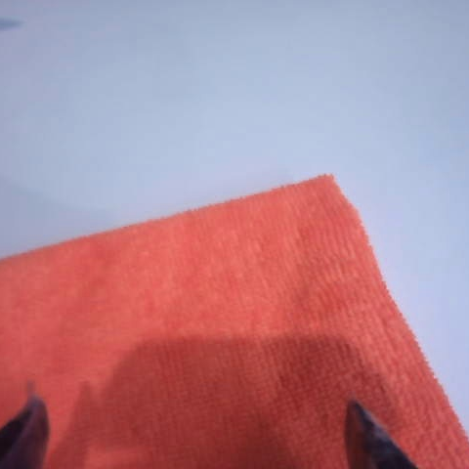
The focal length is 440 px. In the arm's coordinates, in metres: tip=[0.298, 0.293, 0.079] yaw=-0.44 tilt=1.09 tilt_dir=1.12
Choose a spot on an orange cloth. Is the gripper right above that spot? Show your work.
Orange cloth: pixel (201, 343)
Going straight down, the gripper lands at: (202, 428)
Gap right in the picture ≈ -0.002 m
Gap up in the picture ≈ 0.025 m
Picture right, in the arm's axes = (cos(yaw), sin(yaw)) = (cos(-0.44), sin(-0.44)) = (0.905, -0.426)
Picture up, in the arm's axes = (-sin(yaw), cos(yaw)) = (0.426, 0.905)
Move = gap right × picture right + gap up × picture up = -0.002 × (0.905, -0.426) + 0.025 × (0.426, 0.905) = (0.009, 0.023) m
Goal = tip + move = (0.298, 0.293) + (0.009, 0.023) = (0.307, 0.316) m
Length of the move = √(0.009² + 0.023²) = 0.025 m
Lined up (within 0.02 m)? 0.025 ≥ 0.02, so no
